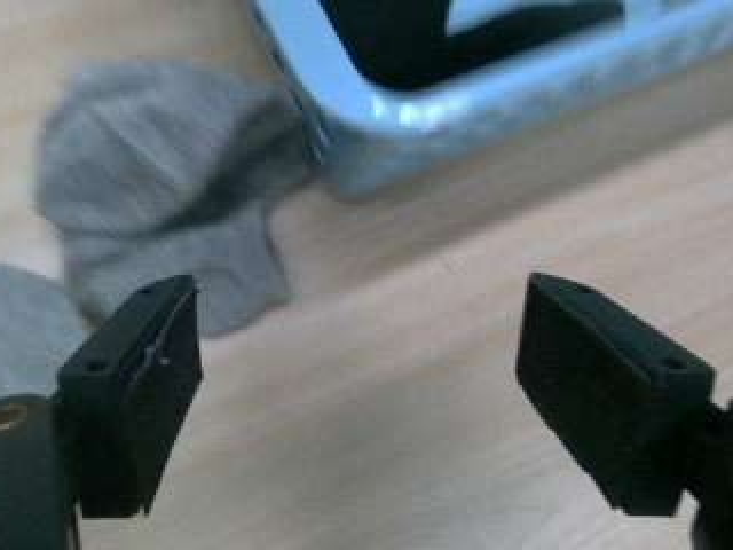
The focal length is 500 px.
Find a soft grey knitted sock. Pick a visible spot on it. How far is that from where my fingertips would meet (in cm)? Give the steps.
Where the fingertips would meet: at (354, 308), depth ≈ 11.4 cm
Soft grey knitted sock: at (170, 159), depth ≈ 13.5 cm
Ahead = object depth - fingertip depth = 13.5 - 11.4 = 2.1 cm
Right of the fingertips ≈ -4.8 cm
Down from the fingertips ≈ -3.9 cm
Straight-line distance = √(ahead² + right² + down²) = √(2.1² + (-4.8)² + (-3.9)²) = 6.5 cm
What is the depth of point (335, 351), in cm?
16.8
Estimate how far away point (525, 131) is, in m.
0.18
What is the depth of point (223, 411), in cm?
16.2
